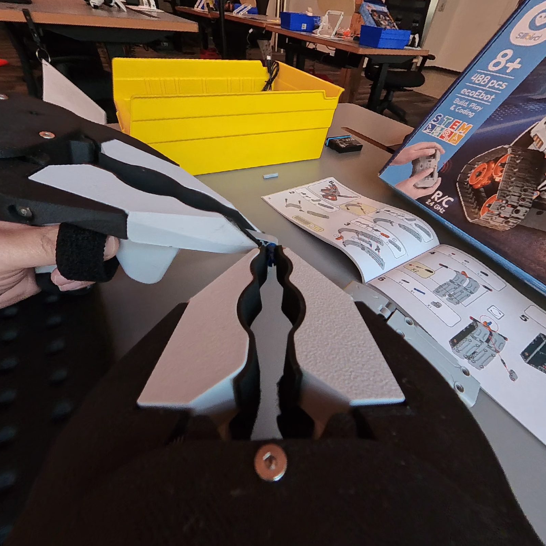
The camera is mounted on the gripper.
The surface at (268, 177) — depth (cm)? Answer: 39.5 centimeters.
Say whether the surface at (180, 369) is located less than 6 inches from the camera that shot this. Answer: Yes.
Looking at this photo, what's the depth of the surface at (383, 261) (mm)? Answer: 268 millimeters.
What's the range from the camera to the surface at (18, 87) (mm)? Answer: 2889 millimeters.
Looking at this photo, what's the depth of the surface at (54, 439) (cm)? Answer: 13.7 centimeters.
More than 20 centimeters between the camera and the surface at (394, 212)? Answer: Yes.
